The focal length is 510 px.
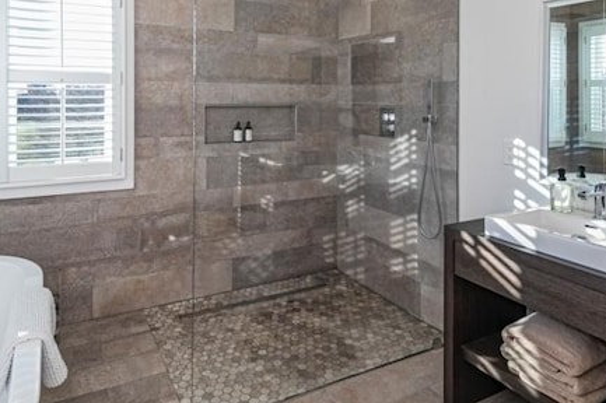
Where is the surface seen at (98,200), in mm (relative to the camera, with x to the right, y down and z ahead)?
(-1376, -4, 3408)

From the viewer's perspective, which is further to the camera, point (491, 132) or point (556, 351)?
point (491, 132)

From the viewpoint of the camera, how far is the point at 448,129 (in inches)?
124

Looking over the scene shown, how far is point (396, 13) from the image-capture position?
345 cm

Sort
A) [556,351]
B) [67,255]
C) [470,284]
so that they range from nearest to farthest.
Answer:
[556,351] < [470,284] < [67,255]

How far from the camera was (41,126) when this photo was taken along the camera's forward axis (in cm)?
316

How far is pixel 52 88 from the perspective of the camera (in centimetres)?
317

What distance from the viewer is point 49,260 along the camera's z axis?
328 centimetres

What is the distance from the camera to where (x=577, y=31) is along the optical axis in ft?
7.71

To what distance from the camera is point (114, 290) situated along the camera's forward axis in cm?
350

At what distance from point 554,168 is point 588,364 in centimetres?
93

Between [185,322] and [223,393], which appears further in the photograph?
[185,322]

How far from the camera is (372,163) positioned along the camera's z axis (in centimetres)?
378

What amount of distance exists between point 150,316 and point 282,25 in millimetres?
2247

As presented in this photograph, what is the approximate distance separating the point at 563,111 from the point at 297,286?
216 cm

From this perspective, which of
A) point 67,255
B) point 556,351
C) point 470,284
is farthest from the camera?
point 67,255

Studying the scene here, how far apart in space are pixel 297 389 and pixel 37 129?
222 cm

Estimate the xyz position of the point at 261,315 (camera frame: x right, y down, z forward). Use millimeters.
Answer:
(-287, 777, 3462)

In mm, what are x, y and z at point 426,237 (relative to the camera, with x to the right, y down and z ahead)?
(813, 237, 3396)

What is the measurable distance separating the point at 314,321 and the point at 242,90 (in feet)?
5.46

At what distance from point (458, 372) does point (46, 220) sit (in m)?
2.62

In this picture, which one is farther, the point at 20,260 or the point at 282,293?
the point at 282,293

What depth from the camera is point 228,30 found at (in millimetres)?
3506
